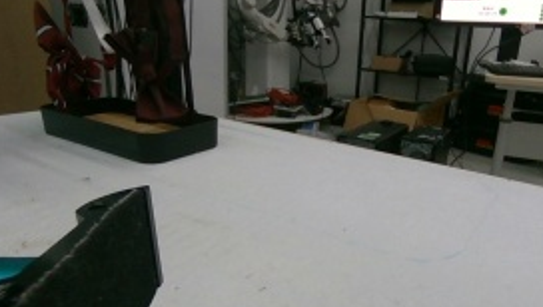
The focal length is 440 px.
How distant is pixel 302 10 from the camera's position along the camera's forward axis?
304.9 cm

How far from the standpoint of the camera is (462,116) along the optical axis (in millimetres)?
2663

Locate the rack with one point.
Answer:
(128, 126)

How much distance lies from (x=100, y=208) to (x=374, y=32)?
3488 millimetres

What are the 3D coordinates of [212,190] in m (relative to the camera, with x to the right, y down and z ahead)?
(-0.047, 0.031, 0.361)

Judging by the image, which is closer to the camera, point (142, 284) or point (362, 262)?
point (142, 284)

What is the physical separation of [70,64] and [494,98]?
8.415 feet

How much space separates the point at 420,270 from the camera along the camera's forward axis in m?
0.244

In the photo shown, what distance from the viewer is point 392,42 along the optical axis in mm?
3300

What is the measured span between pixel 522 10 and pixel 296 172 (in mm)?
1495

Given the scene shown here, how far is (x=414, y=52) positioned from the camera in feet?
10.526

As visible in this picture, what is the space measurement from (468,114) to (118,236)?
2878 mm

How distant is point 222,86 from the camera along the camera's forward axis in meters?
2.516

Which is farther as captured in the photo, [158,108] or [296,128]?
[296,128]

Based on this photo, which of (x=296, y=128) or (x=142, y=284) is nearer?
(x=142, y=284)

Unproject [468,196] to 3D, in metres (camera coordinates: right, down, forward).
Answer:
(0.167, 0.036, 0.351)

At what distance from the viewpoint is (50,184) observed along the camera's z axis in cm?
37.1

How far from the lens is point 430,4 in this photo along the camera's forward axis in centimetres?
293.3
